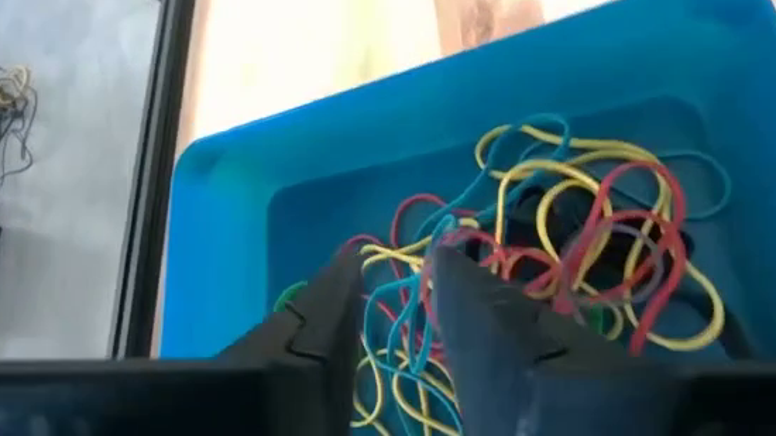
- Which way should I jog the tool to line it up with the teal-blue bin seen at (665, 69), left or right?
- right
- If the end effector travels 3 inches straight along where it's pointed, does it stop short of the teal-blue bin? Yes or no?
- yes
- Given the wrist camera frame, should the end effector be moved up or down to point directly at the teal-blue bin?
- up
